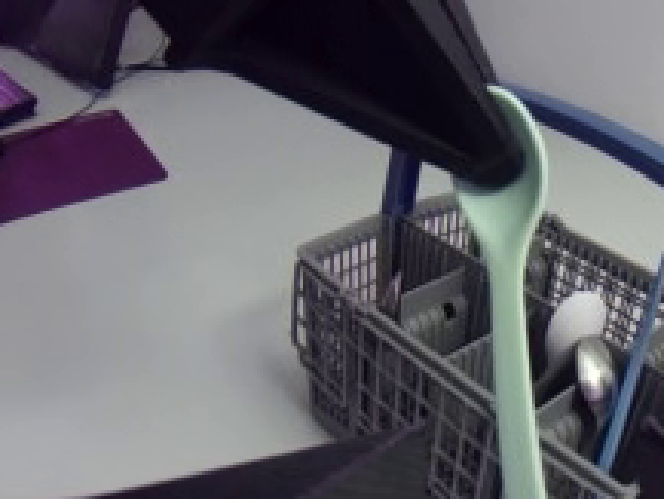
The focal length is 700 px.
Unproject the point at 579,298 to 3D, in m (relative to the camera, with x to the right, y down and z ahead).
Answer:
(0.110, 0.022, 0.296)

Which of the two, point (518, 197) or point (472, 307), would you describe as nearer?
point (518, 197)

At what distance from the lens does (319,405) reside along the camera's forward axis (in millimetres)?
419

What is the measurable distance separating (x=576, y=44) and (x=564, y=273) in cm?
59.7

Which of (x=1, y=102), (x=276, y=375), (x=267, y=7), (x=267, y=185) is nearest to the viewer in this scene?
(x=267, y=7)

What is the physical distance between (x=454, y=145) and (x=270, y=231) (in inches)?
19.24

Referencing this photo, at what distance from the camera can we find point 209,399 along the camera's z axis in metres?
0.447

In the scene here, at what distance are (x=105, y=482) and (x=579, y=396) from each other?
27.5cm

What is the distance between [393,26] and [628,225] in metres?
0.593

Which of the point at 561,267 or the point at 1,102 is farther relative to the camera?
the point at 1,102

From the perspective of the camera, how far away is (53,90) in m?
1.005

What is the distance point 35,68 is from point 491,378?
3.446 feet

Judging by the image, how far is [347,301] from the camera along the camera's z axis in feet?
1.119

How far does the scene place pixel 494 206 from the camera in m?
0.158

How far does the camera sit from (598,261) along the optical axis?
1.255 ft

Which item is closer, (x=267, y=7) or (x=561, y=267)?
(x=267, y=7)

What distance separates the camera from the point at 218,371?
0.472 metres

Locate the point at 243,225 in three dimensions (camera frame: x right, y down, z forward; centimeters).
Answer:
(-8.4, -2.2, 64.8)

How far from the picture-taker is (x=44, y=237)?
625 millimetres

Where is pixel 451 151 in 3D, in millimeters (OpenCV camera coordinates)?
(26, -22, 154)

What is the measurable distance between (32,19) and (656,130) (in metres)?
0.856

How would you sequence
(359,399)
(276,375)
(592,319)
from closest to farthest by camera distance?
(592,319)
(359,399)
(276,375)

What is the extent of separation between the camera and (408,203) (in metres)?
0.411
